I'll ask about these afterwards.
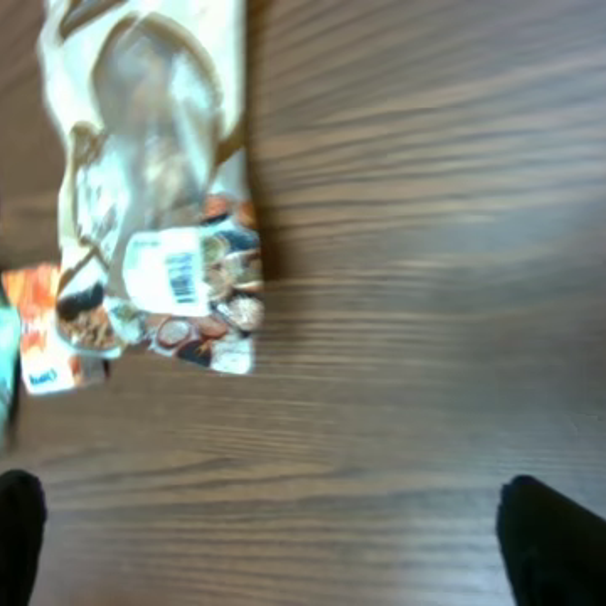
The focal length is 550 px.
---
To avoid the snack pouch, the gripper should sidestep right.
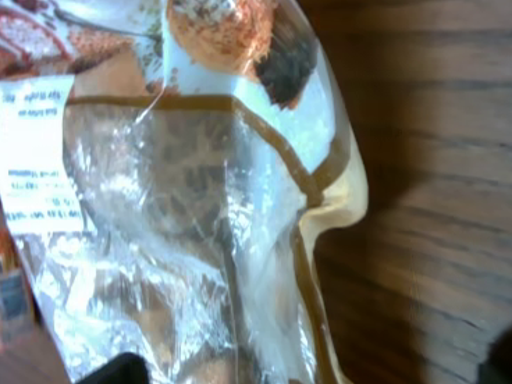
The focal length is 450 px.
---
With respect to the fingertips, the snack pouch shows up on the left side of the frame.
